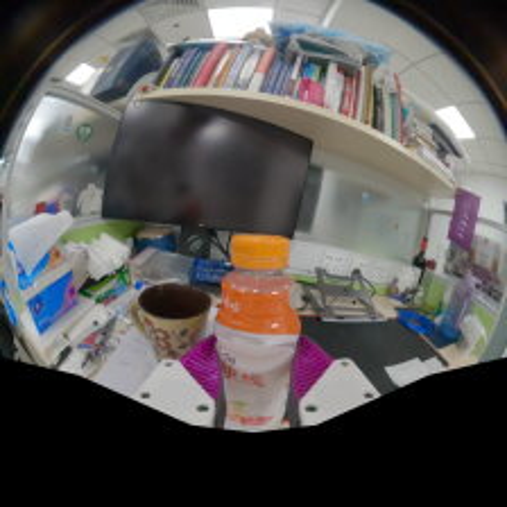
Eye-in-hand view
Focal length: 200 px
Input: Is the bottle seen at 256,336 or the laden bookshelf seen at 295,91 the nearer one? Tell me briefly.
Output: Going with the bottle.
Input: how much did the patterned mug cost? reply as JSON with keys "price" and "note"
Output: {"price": null, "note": "can't tell the price from the photo"}
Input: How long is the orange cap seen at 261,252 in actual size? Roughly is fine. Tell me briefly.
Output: close to 3 centimeters
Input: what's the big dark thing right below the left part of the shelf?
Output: It's a monitor with a black screen.
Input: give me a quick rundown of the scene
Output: It's a cluttered office desk seen through a fisheye lens, with a shelf full of books above a dark monitor. A drink bottle with an orange cap is front and center between the gripper's fingers, with a patterned mug to its left. Papers, tissues and a laptop-style stand are also around the desk.
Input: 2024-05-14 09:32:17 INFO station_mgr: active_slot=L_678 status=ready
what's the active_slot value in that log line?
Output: The active slot is L_678.
